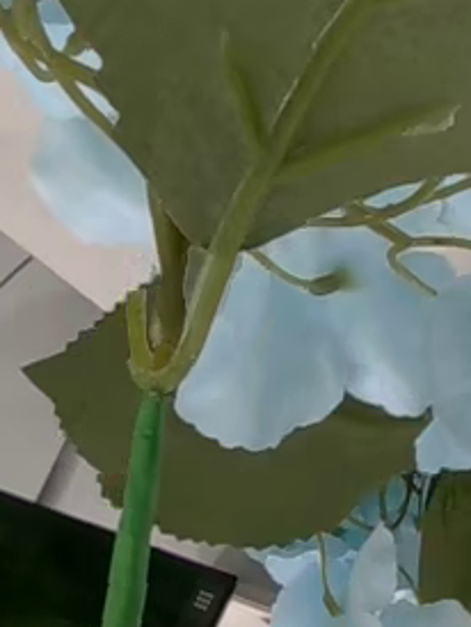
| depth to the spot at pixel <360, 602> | 26 centimeters |
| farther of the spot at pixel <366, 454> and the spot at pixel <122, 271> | the spot at pixel <122, 271> |
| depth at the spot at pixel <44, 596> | 108 centimeters |
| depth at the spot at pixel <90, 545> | 110 centimeters |
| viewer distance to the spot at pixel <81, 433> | 23 centimeters |
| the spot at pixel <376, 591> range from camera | 26 centimeters |
